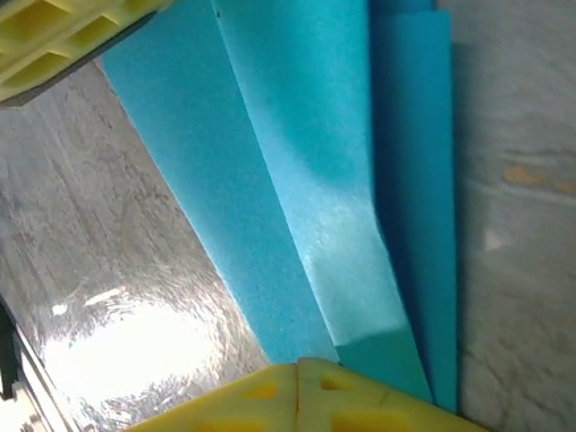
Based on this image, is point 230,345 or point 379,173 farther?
point 230,345

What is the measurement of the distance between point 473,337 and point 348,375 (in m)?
0.02

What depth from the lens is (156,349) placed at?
154 mm

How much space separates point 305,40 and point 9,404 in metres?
0.40

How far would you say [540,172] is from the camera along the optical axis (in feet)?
0.19

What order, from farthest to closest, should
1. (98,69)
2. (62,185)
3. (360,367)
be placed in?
(62,185)
(98,69)
(360,367)

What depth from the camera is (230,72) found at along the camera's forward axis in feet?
0.31

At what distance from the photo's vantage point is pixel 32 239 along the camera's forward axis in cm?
23.6

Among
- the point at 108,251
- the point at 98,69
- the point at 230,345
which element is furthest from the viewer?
the point at 108,251

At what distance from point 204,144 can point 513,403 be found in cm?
7.3

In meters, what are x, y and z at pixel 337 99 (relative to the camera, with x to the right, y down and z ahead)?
(0.007, -0.016, 0.072)

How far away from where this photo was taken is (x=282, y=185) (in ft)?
0.28

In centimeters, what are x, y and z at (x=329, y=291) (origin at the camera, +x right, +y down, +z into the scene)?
(0.7, 1.2, 8.5)

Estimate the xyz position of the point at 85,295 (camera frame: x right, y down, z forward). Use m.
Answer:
(-0.075, 0.029, 0.193)

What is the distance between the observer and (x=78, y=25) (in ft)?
0.26

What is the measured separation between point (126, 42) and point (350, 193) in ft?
0.25

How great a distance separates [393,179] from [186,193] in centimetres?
5.9

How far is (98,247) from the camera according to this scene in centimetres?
17.2

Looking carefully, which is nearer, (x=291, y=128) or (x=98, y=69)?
(x=291, y=128)

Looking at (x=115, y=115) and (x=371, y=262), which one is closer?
(x=371, y=262)

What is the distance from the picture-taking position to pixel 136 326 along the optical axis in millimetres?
162

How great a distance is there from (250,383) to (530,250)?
47 mm

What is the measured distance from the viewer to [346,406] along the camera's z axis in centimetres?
7.4
